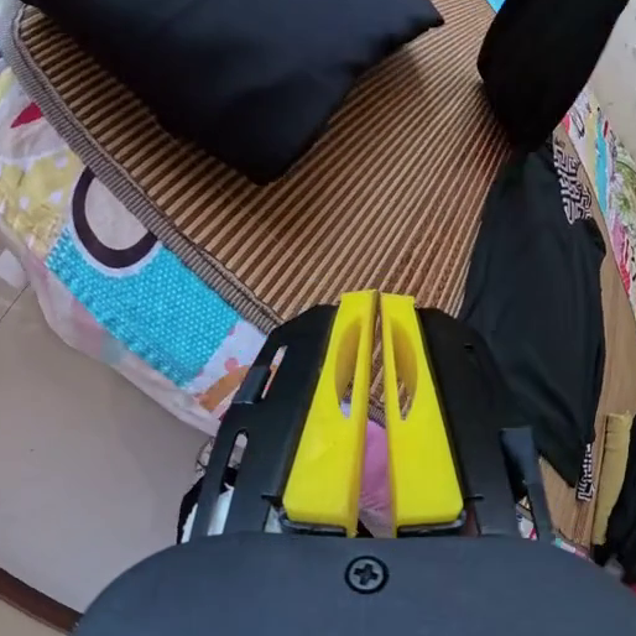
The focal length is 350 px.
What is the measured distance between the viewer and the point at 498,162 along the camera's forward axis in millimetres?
464

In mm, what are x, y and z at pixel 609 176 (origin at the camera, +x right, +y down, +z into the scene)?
(1148, -572, 1000)

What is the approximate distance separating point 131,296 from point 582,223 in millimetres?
821

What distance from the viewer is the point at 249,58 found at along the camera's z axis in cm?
16.6

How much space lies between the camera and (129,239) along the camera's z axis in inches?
7.96

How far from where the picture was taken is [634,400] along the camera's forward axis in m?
0.903

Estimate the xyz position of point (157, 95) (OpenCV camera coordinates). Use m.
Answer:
(-0.100, -0.127, 0.172)

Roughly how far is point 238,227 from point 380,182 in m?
0.154

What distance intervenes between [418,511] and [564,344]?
23.28 inches

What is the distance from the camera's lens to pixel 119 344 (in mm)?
218

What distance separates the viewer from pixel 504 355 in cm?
39.5

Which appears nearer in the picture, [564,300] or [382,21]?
[382,21]

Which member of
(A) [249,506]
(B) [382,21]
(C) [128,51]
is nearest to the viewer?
(A) [249,506]

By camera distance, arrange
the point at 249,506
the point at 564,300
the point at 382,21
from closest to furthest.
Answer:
the point at 249,506, the point at 382,21, the point at 564,300

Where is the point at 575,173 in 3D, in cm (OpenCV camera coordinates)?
(59.3, -34.0, 62.3)

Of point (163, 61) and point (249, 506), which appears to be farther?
point (163, 61)

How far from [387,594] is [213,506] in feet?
0.132

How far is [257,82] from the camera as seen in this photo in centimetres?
17.0

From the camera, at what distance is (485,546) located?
0.048 metres

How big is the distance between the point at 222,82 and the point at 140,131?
8.0cm

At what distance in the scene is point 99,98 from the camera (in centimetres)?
18.9

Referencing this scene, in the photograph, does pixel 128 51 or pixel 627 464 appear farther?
pixel 627 464

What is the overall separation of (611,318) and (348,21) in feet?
3.347
